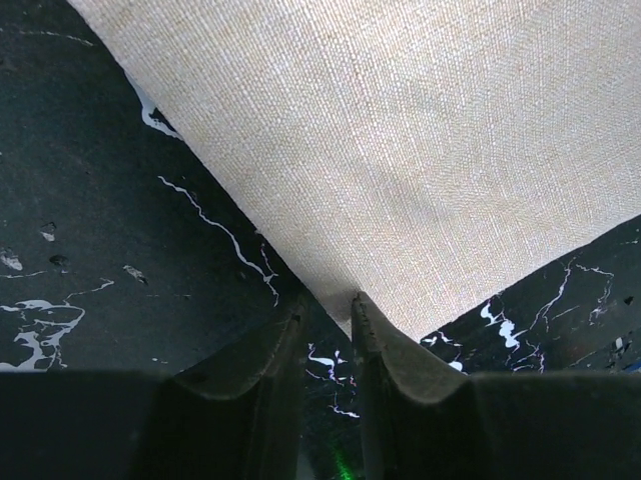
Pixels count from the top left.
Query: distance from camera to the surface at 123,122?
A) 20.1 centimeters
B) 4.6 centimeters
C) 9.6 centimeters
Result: C
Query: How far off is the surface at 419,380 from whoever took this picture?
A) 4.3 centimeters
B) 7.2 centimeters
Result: B
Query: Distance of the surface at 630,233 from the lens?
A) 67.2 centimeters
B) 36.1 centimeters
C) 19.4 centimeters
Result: C
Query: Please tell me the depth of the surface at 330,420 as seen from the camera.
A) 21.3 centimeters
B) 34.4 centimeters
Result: A
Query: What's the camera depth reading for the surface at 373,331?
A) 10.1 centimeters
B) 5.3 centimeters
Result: A
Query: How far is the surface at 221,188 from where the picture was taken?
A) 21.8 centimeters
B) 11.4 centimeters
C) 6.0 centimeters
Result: B
